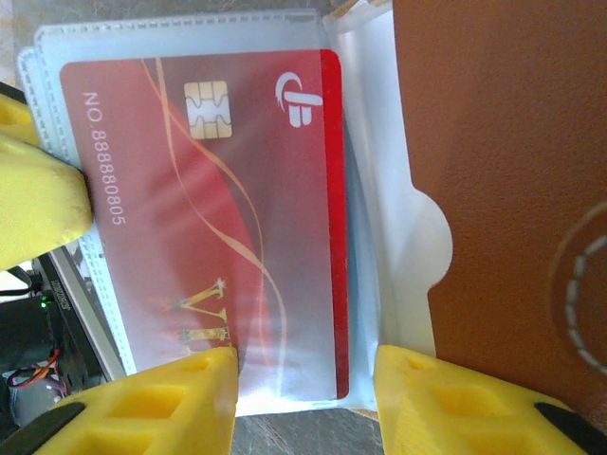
Operator: Can you tell how far the red VIP credit card @ <211, 154> is from the camera (centimetres)?
Robot: ~7.2 cm
Operator: For my lab report, what is the width of the red VIP credit card @ <211, 154> (centimetres)?
Robot: ~5.2 cm
